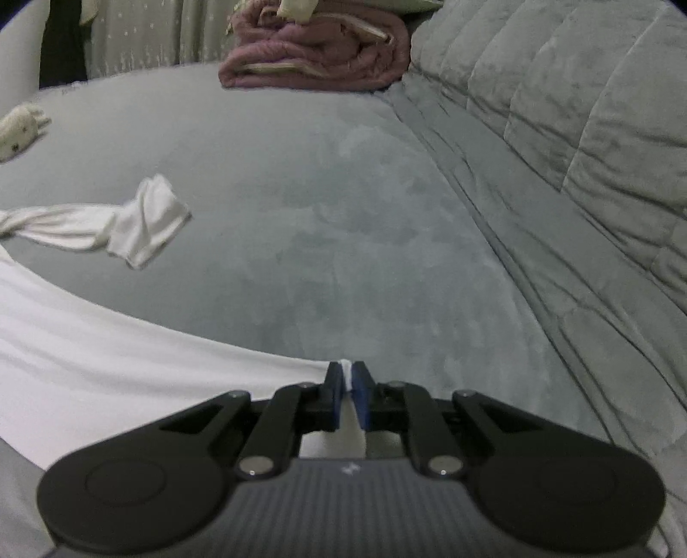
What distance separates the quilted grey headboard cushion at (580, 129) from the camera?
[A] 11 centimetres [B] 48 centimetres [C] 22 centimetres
[C]
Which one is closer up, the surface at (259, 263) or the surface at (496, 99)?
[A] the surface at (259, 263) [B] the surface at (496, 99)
[A]
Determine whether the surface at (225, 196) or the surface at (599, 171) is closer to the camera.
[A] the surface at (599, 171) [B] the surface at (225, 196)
[A]
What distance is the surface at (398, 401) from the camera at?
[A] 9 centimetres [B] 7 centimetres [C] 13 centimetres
[A]
